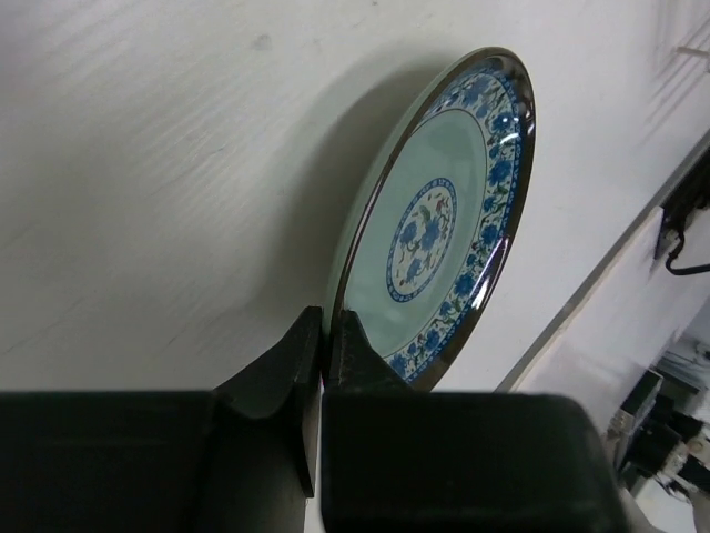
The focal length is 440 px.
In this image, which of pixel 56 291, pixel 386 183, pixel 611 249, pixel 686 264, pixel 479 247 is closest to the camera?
pixel 56 291

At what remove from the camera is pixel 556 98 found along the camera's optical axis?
0.221 metres

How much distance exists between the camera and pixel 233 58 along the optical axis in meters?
0.115

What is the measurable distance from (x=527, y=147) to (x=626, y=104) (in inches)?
5.21

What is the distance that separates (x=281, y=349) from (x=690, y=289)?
0.837 m

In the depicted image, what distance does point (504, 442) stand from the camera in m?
0.031

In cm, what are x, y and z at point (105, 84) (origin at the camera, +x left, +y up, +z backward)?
(5.6, 4.3, -10.0)

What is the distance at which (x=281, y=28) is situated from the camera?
0.391 feet

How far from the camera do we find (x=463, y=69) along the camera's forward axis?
0.142 meters

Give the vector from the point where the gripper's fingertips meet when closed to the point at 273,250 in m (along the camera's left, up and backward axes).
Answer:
(0.020, 0.024, 0.000)

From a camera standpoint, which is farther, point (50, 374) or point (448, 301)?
point (448, 301)

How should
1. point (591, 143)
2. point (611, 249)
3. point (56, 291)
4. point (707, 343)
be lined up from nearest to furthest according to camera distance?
point (56, 291) → point (591, 143) → point (611, 249) → point (707, 343)

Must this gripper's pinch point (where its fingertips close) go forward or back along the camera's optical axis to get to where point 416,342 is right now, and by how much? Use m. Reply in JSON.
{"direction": "forward", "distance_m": 0.060}

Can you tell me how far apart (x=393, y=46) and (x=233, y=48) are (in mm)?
57

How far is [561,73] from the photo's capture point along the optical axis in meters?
0.214

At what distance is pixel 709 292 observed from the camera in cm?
85.0

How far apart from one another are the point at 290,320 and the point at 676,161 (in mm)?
400

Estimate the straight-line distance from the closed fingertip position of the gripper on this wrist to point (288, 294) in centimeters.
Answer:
2.2

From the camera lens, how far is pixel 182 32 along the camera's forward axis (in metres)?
0.105

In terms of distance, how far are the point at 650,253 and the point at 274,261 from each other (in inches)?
17.86

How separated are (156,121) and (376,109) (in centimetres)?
7.4

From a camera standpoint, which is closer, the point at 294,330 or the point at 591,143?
the point at 294,330

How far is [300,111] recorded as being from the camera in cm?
13.4

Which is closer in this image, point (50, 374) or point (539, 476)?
point (539, 476)

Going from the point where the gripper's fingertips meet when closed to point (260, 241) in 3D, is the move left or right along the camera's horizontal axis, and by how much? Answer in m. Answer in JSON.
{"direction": "left", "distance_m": 0.023}

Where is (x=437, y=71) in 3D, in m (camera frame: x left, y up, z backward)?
(-0.034, 0.074, -0.162)

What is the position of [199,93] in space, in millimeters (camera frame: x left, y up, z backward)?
(39, 46, -113)
